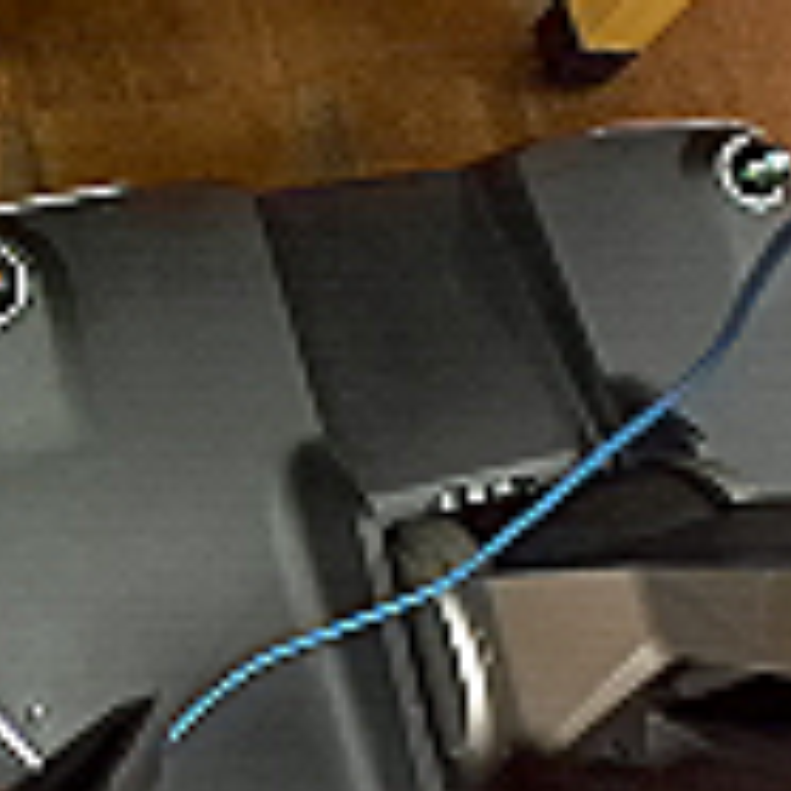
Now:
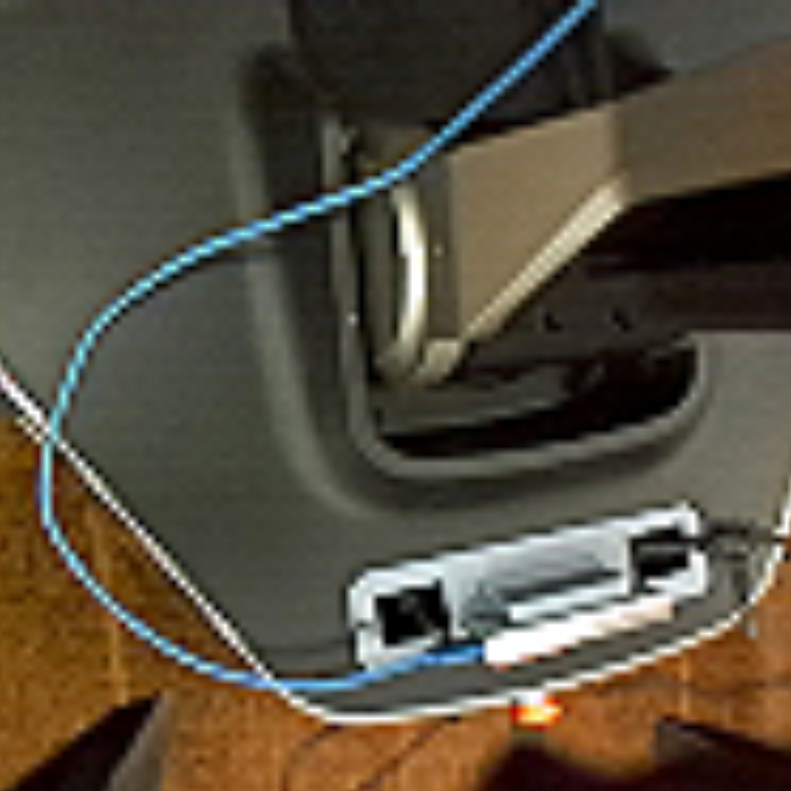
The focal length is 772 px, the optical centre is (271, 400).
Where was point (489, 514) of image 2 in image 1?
out of view
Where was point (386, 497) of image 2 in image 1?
out of view
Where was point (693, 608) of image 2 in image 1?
out of view
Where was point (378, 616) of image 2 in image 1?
out of view
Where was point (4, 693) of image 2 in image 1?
out of view
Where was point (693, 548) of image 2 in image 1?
out of view
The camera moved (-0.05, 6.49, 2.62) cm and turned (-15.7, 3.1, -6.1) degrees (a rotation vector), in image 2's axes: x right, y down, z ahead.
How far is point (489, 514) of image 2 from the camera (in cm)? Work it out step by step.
Same point in image 1: out of view, so can't triangulate
Depth ≈ 42.8 cm
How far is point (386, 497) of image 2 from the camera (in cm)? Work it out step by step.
Same point in image 1: out of view, so can't triangulate
Depth ≈ 41.0 cm
